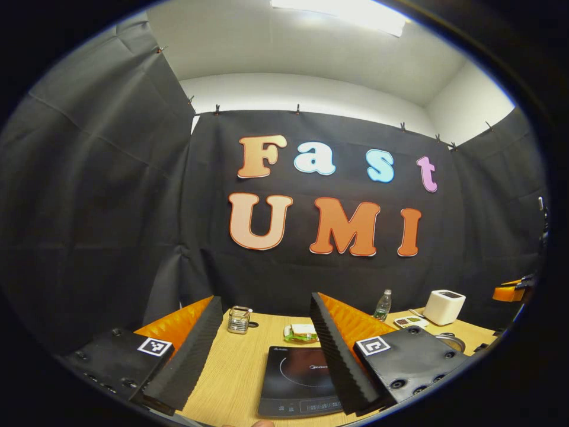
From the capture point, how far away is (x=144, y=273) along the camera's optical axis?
636 mm

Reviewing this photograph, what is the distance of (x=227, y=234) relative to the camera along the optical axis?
0.951m

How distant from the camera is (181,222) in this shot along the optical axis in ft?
3.143

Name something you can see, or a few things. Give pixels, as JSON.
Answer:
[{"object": "cooktop", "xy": [299, 382]}]

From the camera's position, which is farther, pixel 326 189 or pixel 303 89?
pixel 303 89

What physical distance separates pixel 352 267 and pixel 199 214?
885 millimetres

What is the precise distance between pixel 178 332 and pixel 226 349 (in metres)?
0.581

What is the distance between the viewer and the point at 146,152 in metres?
0.632

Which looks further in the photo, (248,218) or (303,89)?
(303,89)

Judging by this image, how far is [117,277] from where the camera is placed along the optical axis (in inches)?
18.50

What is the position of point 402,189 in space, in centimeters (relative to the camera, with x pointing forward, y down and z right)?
(95.2, -15.9, 69.3)

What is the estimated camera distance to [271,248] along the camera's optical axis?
929mm

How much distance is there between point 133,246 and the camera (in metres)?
0.585

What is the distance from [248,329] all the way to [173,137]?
1150mm

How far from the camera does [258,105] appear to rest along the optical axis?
117.3 centimetres

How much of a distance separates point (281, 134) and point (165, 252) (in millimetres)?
1006

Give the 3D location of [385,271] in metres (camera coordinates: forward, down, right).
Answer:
(0.889, 0.353, 0.561)

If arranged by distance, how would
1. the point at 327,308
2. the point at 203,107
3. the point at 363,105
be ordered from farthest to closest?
the point at 363,105, the point at 203,107, the point at 327,308
